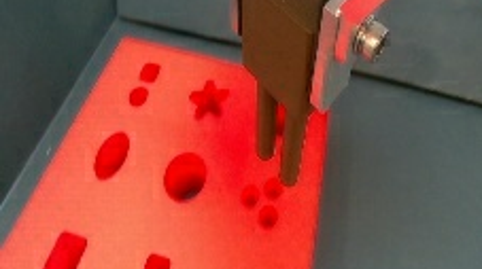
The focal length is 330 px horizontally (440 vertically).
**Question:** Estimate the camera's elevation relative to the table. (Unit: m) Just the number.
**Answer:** 0.29

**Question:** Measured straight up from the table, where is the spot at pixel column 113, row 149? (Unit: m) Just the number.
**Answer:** 0.04

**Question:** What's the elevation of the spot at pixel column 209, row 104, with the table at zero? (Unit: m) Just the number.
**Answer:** 0.03

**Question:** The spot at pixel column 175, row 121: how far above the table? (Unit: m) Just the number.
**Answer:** 0.05

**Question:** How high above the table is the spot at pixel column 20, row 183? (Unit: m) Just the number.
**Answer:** 0.00

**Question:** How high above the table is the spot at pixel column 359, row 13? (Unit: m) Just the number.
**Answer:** 0.23

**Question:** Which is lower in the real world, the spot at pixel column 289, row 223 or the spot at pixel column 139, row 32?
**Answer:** spot at pixel column 139, row 32

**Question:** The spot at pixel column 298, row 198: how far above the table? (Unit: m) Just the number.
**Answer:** 0.05

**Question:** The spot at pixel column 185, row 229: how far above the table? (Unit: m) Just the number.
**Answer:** 0.05

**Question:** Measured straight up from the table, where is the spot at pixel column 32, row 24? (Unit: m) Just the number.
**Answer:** 0.07

